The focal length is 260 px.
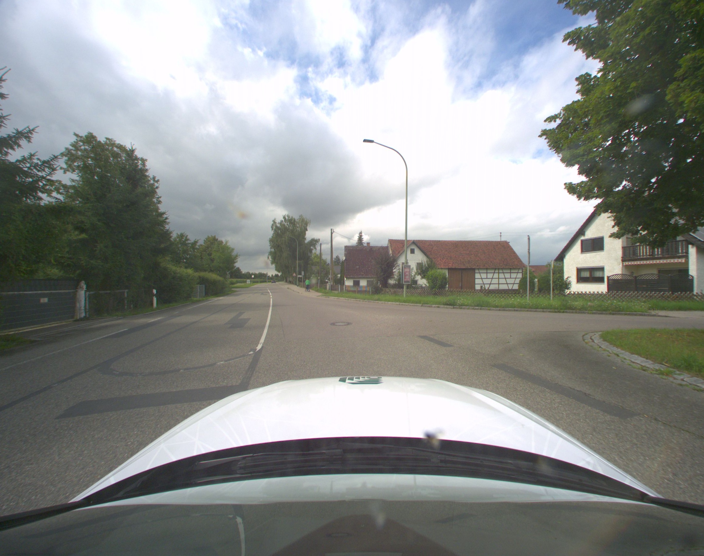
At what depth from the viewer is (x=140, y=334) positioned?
799 cm

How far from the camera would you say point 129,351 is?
595 cm

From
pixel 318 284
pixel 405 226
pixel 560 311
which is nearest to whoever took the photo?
pixel 560 311

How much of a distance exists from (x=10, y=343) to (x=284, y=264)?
203ft

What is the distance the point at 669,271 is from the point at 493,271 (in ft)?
68.7

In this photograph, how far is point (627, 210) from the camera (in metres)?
5.19

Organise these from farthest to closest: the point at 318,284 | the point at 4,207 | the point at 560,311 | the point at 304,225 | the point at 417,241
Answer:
the point at 304,225
the point at 417,241
the point at 318,284
the point at 560,311
the point at 4,207

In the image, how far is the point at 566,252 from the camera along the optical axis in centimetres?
2683

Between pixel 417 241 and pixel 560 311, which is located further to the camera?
pixel 417 241

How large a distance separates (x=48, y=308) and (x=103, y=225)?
437 centimetres

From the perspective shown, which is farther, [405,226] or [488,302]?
[405,226]

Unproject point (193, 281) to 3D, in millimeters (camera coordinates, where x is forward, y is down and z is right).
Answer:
(22025, 453, -13673)

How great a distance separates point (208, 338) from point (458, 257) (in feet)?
131

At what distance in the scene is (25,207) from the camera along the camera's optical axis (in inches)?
342

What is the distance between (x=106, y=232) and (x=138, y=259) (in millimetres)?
2177

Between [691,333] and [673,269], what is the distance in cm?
2101

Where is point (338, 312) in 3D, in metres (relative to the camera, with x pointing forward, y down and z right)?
(12.27, 1.63, -0.88)

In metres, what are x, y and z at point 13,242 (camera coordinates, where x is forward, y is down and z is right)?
(7.65, -0.97, -9.97)

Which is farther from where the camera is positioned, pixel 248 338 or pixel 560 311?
pixel 560 311

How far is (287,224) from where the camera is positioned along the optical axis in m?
69.4

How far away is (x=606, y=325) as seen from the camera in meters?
8.11

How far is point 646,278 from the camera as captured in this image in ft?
70.4

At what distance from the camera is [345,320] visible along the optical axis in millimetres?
9723
